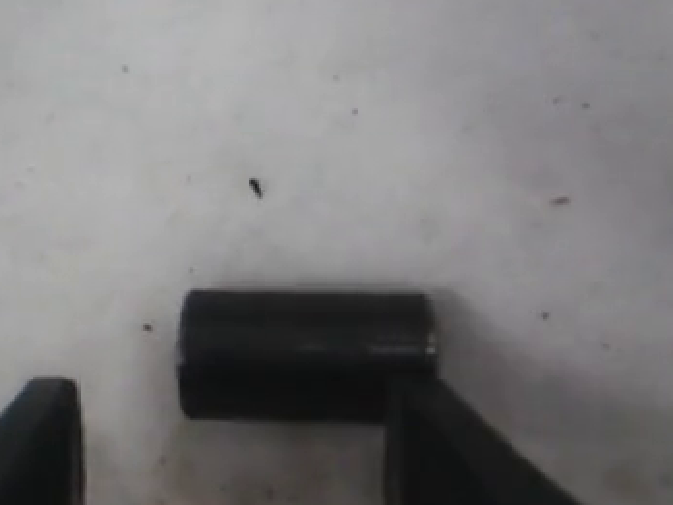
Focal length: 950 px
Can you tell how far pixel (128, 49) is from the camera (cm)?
13.3 cm
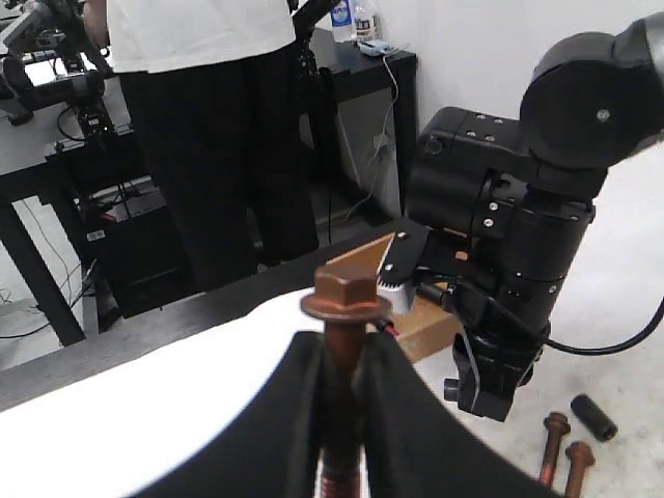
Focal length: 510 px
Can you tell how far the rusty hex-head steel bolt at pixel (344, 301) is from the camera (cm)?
10.8 cm
